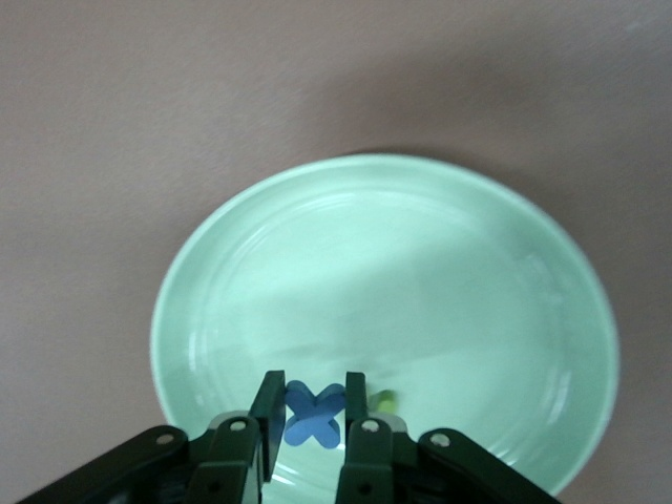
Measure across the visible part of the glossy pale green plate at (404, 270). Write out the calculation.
Actual span ≈ 18.3 cm
Opposite edges: (167, 275), (617, 345)
Apparent span = √((617 - 167)² + (345 - 275)²) = 455 px
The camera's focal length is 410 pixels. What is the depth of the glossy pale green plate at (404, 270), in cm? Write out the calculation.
Depth = focal length × actual span / apparent span = 410 × 18.3 / 455 = 16.5 cm
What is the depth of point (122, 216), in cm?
19.3
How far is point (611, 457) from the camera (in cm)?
20.7
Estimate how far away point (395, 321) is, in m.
0.191
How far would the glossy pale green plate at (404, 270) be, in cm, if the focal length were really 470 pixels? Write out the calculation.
Depth = focal length × actual span / apparent span = 470 × 18.3 / 455 = 18.9 cm
